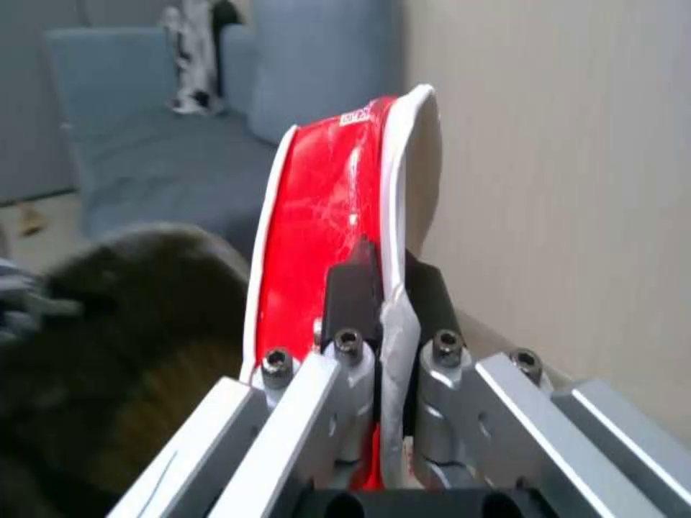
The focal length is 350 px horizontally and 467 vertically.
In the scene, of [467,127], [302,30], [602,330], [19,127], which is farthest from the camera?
[19,127]

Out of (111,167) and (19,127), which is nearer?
(111,167)

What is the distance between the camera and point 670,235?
1.971ft

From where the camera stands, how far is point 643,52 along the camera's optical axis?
565 mm

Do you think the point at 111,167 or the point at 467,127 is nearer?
the point at 467,127

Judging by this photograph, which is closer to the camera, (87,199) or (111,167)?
(87,199)

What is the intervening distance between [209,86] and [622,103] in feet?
5.072

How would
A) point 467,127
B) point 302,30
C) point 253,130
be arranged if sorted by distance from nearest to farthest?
point 467,127
point 302,30
point 253,130

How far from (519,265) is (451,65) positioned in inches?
15.49

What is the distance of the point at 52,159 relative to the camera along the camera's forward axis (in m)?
1.737

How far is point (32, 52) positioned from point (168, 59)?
1.828 feet

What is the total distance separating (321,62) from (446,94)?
366mm

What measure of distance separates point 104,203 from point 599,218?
3.511ft

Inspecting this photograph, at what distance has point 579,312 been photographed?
75.8 centimetres

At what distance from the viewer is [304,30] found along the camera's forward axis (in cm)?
102.2

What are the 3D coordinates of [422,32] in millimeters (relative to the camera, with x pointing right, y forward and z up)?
(191, 871, 417)

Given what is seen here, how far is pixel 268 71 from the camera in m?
1.181

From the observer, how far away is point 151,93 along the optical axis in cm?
174.0

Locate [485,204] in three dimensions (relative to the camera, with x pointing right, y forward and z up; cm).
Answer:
(34.4, 86.6, 9.6)

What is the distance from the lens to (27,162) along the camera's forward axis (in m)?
1.686

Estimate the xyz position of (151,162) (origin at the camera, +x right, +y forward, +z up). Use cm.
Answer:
(-59.5, 106.9, 21.4)

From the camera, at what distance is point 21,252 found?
135.1cm

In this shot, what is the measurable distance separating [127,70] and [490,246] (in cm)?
174.3
